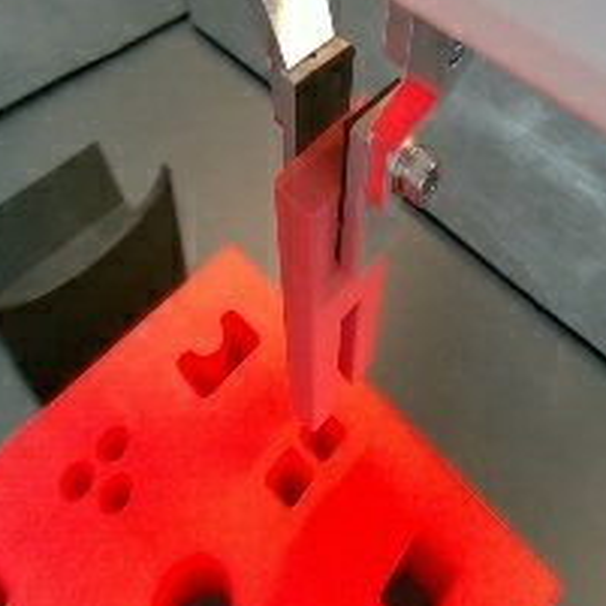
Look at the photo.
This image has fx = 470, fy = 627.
Of the two, pixel column 601, row 450 and pixel column 375, row 119, which is closest to the camera?
Answer: Pixel column 375, row 119.
Distance of pixel column 556, row 450 from the lens? No need to be exact.
Answer: Approximately 30 cm.
What is the true 3D distance from pixel column 601, row 450 to pixel column 547, row 429? No need to be exact.
Answer: Approximately 3 cm.
Estimate how far from the lens pixel column 119, row 357 is. No need to be exact.
Answer: Approximately 26 cm.
Estimate how far pixel column 375, row 119 lies from pixel column 119, row 357 in the physical scene. No need to be exact.
Answer: Approximately 20 cm.
Where along the depth axis is pixel column 547, row 429, counting from the camera? No need to be exact.
Answer: Approximately 30 cm.
Estimate depth: pixel column 405, row 182. No need to be exact.
Answer: Approximately 10 cm.
How far is pixel column 143, row 375 from me, looking through this camera? No need to be exact.
Answer: Approximately 25 cm.
